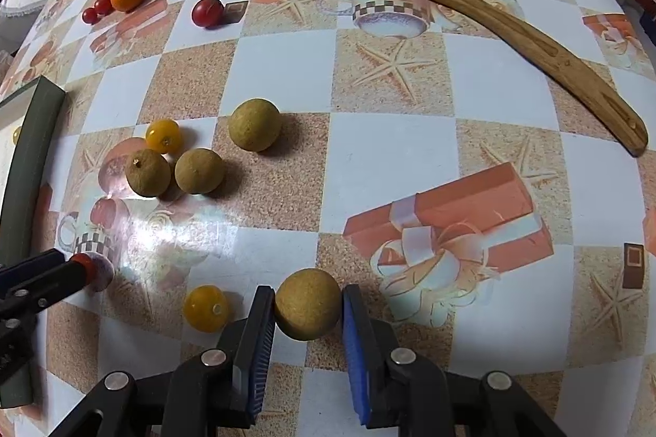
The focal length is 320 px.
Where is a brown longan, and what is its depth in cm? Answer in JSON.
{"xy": [308, 311], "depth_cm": 10.7}
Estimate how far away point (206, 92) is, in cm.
18.6
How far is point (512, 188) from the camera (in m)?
0.136
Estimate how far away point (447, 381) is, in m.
0.067
